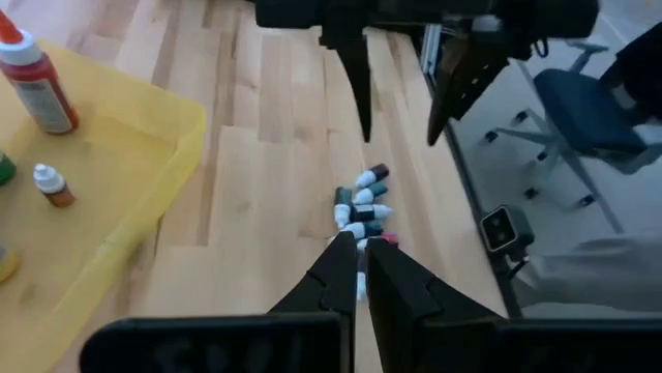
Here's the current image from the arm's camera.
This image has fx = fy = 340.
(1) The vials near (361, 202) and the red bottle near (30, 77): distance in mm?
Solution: 323 mm or so.
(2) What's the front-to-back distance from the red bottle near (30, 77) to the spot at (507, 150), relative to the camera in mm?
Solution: It's 1630 mm farther away.
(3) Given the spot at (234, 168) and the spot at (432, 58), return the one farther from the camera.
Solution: Probably the spot at (432, 58).
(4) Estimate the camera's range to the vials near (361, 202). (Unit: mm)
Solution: 380 mm from the camera.
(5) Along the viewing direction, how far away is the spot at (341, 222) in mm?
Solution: About 359 mm.
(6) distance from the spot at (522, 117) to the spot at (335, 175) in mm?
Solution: It's about 2107 mm.
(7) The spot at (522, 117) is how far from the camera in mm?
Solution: Roughly 2091 mm from the viewpoint.
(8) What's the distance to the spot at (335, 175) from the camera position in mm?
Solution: Depth: 405 mm.
